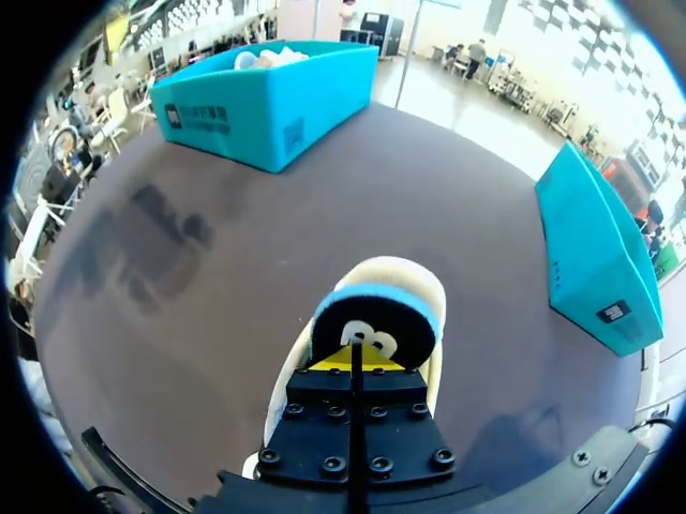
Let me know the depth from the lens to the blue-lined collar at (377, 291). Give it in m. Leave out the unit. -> 0.079
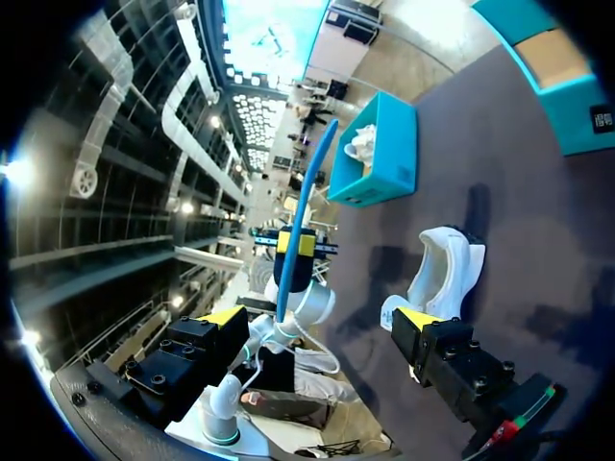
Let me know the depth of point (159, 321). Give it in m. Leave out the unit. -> 4.757
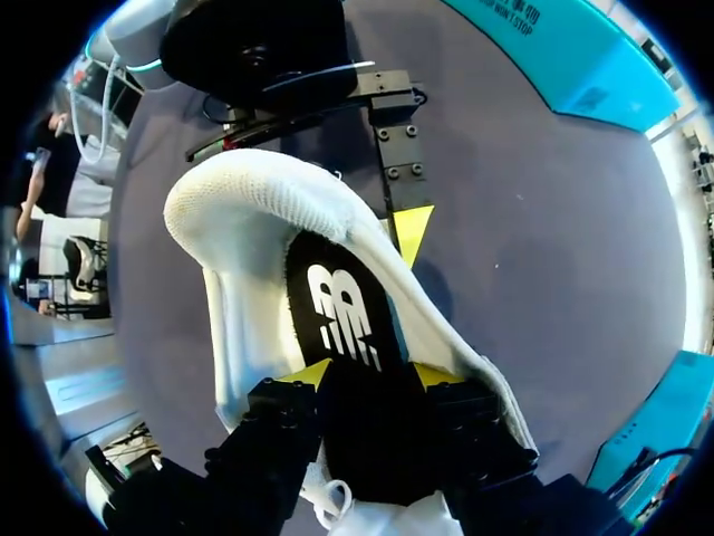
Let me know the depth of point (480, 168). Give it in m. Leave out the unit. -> 0.150
